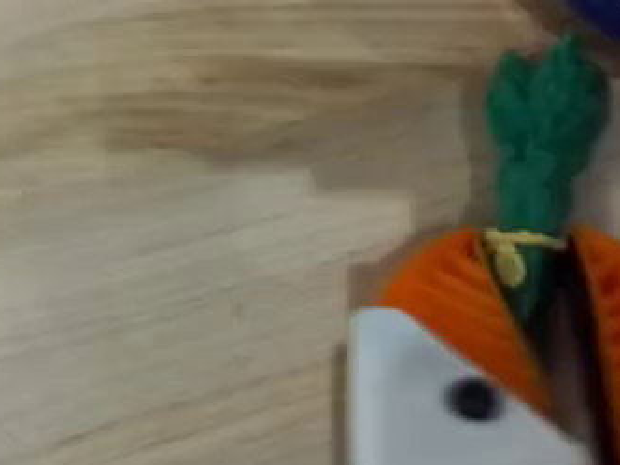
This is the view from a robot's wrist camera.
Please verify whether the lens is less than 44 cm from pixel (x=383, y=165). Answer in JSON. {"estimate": true}
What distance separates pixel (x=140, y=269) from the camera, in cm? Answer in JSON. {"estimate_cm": 20.7}
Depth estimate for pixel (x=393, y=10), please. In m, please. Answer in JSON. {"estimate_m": 0.204}
